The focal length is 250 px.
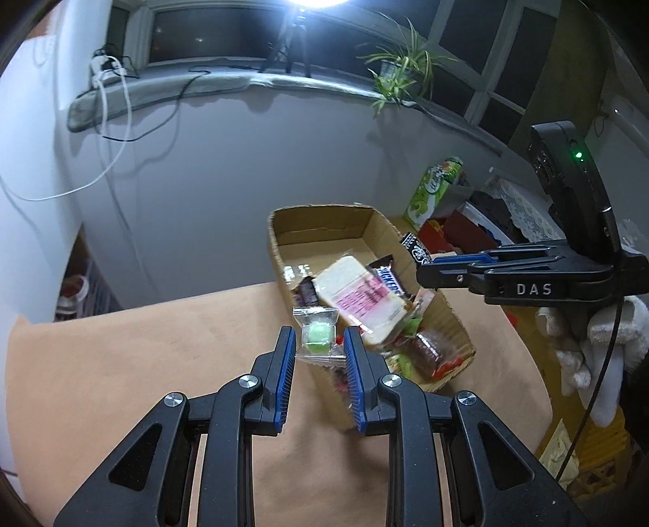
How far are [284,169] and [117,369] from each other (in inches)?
22.43

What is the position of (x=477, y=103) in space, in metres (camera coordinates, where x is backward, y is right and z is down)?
(-1.314, 1.253, -1.304)

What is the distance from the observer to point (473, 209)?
787mm

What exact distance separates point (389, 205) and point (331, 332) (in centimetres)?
82.4

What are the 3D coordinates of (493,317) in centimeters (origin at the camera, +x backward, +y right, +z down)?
(-34.7, 30.6, 8.5)

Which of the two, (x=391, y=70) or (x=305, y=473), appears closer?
(x=305, y=473)

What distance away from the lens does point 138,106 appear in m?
0.319

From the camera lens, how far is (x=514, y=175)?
2.985ft

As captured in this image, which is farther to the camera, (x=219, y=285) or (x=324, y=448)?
(x=219, y=285)

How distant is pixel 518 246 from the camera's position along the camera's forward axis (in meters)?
0.160

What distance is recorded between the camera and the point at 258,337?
25.1 cm

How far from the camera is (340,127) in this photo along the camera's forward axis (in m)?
0.559

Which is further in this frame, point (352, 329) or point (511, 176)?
point (511, 176)

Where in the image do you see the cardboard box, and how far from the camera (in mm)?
(280, 231), 325 mm

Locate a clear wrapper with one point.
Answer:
(317,335)

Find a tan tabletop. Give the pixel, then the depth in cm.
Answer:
[121,365], 18.2 cm

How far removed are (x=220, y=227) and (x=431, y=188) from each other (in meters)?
0.720

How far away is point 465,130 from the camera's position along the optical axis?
0.679m

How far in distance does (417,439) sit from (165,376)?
0.236m

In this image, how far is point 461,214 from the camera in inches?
27.73
